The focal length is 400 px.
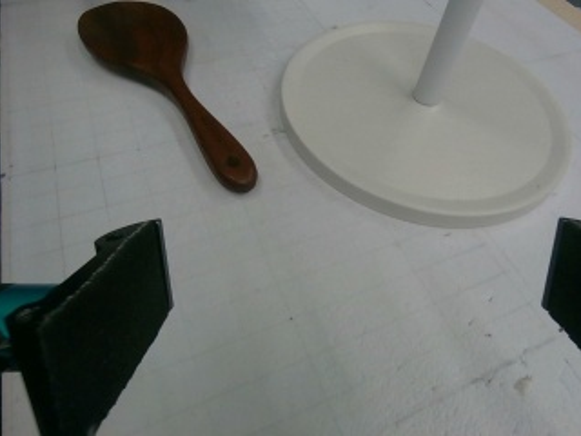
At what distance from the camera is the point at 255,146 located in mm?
255

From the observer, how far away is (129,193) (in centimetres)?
22.7

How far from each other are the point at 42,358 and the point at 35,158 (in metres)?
0.22

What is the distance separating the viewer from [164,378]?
16.8 cm

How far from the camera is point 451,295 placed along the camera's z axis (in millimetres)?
199

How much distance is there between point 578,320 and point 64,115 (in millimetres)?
289

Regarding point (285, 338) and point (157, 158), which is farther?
point (157, 158)

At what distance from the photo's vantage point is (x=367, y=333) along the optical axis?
186mm

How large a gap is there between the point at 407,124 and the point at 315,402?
0.592ft

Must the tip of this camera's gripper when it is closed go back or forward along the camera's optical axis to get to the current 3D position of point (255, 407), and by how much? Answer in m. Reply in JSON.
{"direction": "forward", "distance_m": 0.053}

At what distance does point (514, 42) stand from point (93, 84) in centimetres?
36.2

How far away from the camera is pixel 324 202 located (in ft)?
0.75

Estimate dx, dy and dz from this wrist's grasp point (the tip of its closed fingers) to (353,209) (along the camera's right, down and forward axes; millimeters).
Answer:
(21, -13, 116)

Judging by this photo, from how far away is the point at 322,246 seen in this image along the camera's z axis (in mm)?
212

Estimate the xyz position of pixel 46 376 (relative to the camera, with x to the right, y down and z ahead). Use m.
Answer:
(-0.034, 0.022, 0.057)

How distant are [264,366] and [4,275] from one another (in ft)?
0.43

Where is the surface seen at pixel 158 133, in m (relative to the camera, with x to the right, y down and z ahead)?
(-0.083, -0.054, 0.256)

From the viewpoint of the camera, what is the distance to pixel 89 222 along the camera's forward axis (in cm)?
21.4

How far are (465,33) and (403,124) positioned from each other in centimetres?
6.4

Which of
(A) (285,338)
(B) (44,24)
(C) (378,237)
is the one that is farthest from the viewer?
(B) (44,24)

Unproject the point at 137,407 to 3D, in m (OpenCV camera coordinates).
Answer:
(-0.061, 0.076, 0.161)

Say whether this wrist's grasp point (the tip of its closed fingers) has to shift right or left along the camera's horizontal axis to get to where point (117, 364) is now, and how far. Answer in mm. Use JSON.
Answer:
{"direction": "left", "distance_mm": 47}

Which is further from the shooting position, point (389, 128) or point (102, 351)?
point (389, 128)

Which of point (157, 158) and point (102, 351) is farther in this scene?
point (157, 158)

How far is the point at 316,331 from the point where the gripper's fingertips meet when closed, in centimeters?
8.6

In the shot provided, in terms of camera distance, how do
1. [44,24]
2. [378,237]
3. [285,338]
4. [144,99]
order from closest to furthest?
[285,338], [378,237], [144,99], [44,24]

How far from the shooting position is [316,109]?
0.860 feet
